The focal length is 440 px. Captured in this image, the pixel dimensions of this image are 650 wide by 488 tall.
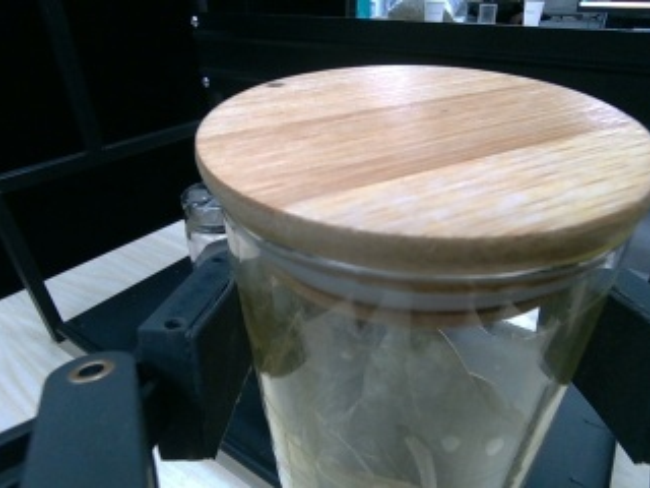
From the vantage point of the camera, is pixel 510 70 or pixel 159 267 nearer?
pixel 510 70

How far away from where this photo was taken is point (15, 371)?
1.134 feet

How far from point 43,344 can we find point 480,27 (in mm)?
395

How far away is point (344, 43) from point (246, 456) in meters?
0.279

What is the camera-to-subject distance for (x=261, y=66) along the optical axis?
0.373 m

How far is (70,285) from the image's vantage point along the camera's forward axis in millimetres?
439

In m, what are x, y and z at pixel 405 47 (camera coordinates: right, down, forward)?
(0.054, -0.130, 0.289)

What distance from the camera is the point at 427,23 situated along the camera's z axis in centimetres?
27.3

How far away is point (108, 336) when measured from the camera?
14.17 inches

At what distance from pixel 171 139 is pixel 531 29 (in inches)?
11.74

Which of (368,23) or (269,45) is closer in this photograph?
(368,23)

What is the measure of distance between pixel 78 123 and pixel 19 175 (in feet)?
0.178

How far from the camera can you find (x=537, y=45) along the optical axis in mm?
240

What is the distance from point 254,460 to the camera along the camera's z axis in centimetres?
25.8

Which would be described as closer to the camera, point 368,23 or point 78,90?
point 368,23

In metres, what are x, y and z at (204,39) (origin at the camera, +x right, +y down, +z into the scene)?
(-0.106, -0.180, 0.399)

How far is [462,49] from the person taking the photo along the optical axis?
0.267 m
